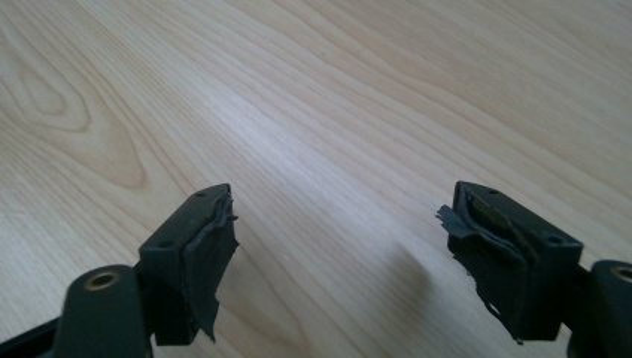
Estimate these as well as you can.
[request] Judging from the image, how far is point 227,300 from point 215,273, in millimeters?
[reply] around 29 millimeters
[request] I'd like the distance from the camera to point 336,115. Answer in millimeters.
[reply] around 145 millimeters
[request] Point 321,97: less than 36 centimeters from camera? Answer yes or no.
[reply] yes
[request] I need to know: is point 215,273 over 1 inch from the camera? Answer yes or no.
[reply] yes
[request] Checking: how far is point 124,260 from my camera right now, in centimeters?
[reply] around 10.4 centimeters
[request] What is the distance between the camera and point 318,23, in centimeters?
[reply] around 17.4 centimeters
